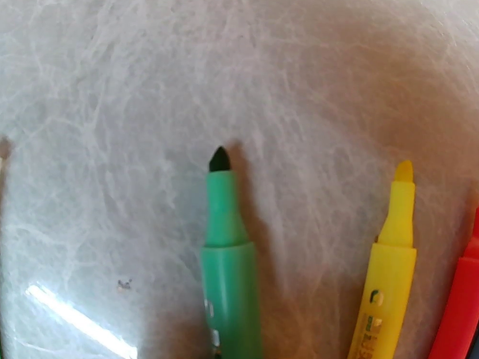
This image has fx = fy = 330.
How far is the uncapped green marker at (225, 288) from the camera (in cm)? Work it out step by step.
Real size ~ 1.5 cm
Endpoints: (203, 291), (258, 286)
Apparent size = sqrt((258 - 203)**2 + (291 - 286)**2) = 55 px
Distance = focal length * real size / apparent size = 330 * 1.5 / 55 = 9.0 cm
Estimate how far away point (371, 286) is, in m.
0.087
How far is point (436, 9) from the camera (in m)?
0.101
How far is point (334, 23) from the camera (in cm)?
9.9
